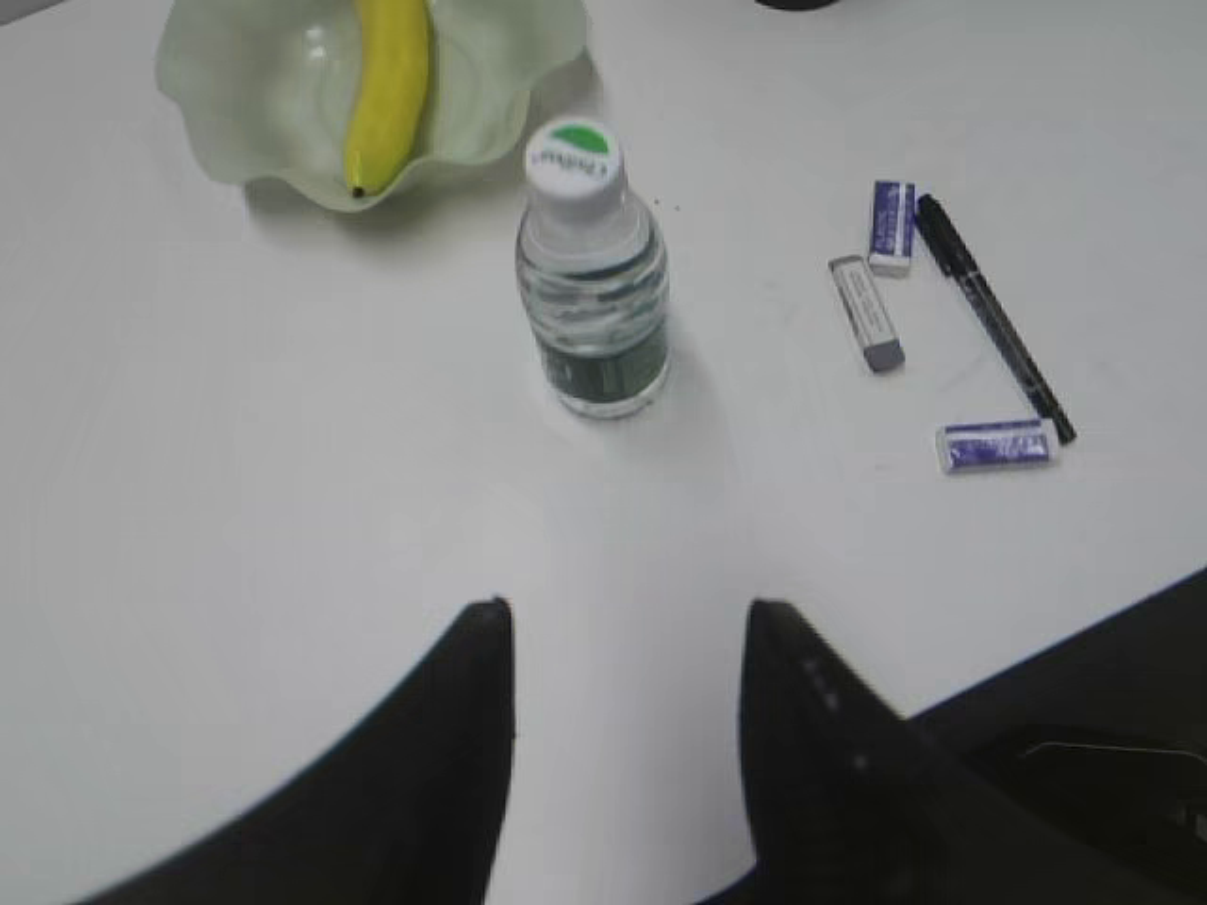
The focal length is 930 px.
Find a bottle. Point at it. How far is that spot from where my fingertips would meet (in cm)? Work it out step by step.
Where the fingertips would meet: at (621, 660), depth ~ 12.0 cm
Bottle: at (589, 246), depth ~ 31.5 cm
Forward = object depth - fingertip depth = 31.5 - 12.0 = 19.5 cm
Right of the fingertips ~ -0.7 cm
Down from the fingertips ~ -8.9 cm
Distance = sqrt(forward**2 + right**2 + down**2) = sqrt(19.5**2 + (-0.7)**2 + (-8.9)**2) = 21.4 cm
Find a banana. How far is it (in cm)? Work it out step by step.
Pixel: (391, 95)
Edges: (360, 96), (426, 101)
Apparent span = sqrt((426 - 360)**2 + (101 - 96)**2) = 66 px
Actual span ~ 3.4 cm
Depth = focal length * actual span / apparent span = 930 * 3.4 / 66 = 47.9 cm
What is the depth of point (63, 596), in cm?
42.7
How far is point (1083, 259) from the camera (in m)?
0.46
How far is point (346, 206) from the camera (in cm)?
44.5
